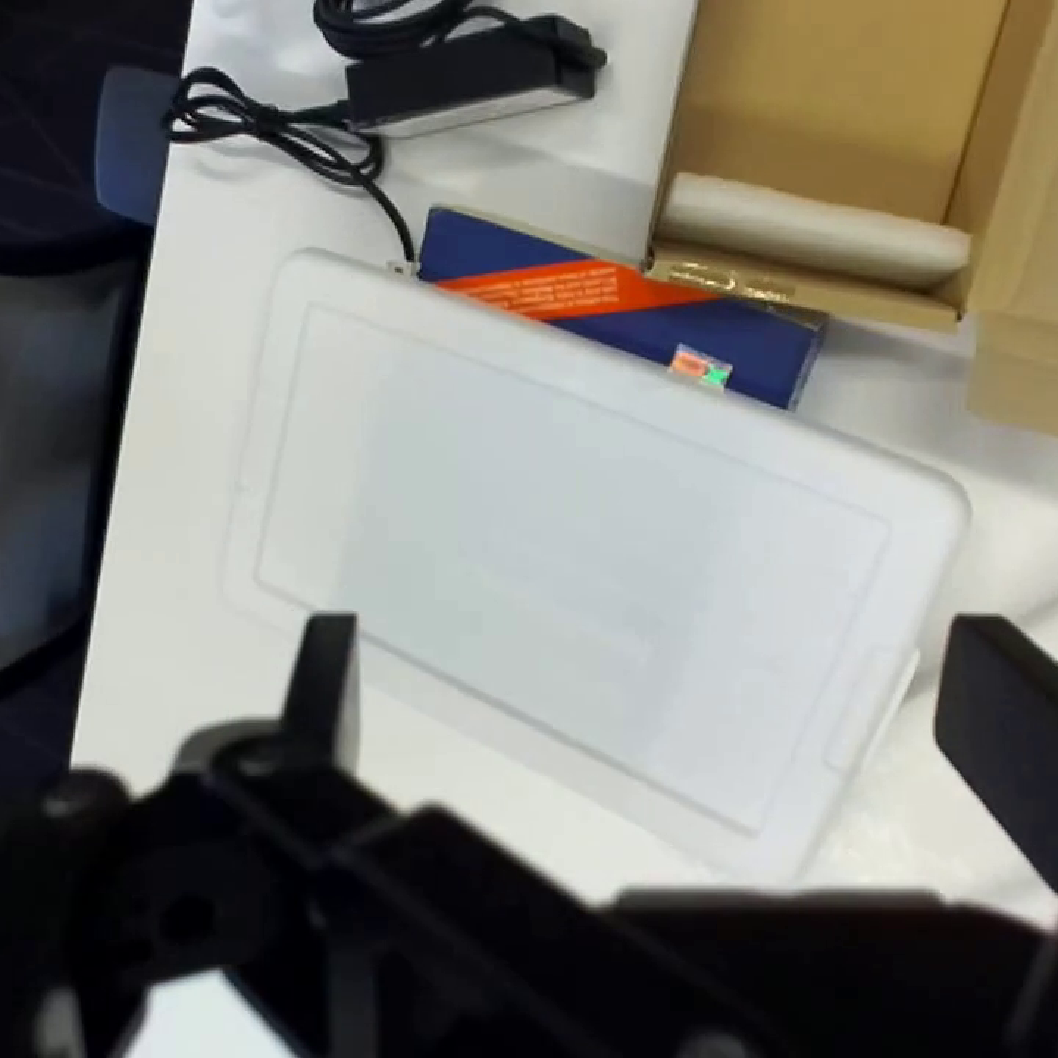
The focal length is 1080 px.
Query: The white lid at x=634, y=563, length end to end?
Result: Judging from the image, the white lid at x=634, y=563 is about 32.8 cm long.
